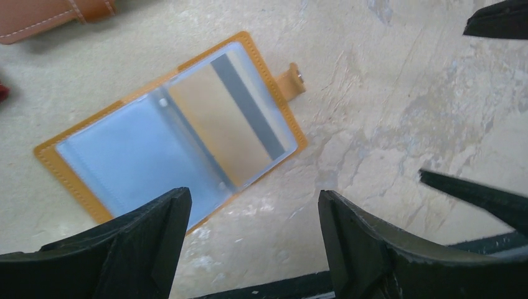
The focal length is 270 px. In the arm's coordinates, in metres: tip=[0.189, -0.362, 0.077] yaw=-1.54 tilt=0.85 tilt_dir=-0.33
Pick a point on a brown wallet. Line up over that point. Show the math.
Brown wallet: pixel (30, 17)
Spot straight below the gripper: (228, 178)
Error right in the picture ≈ -0.111 m
Error up in the picture ≈ 0.093 m
Picture right, in the arm's axes = (cos(yaw), sin(yaw)) = (cos(-1.54), sin(-1.54)) = (0.031, -1.000)
Picture up, in the arm's axes = (-sin(yaw), cos(yaw)) = (1.000, 0.031)
Move = error right · picture right + error up · picture up = -0.111 · (0.031, -1.000) + 0.093 · (1.000, 0.031) = (0.090, 0.114) m
New position = tip + move = (0.189, -0.362) + (0.090, 0.114) = (0.279, -0.248) m
Distance to move = √(0.090² + 0.114²) = 0.145 m
Lined up already (within 0.02 m)? 0.145 ≥ 0.02, so no
